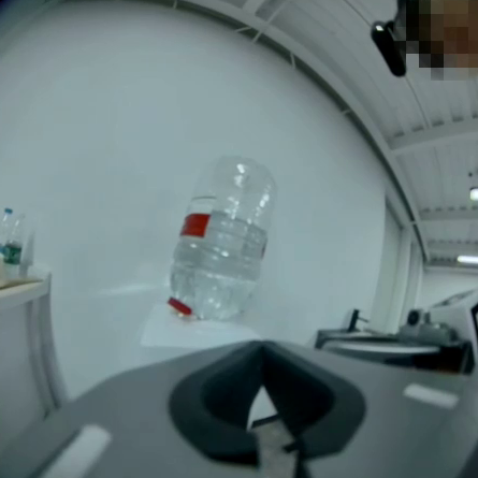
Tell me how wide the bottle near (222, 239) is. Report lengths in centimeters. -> I'd estimate 21.1 centimeters.
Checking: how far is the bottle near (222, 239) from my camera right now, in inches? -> The bottle near (222, 239) sits about 13.8 inches away.
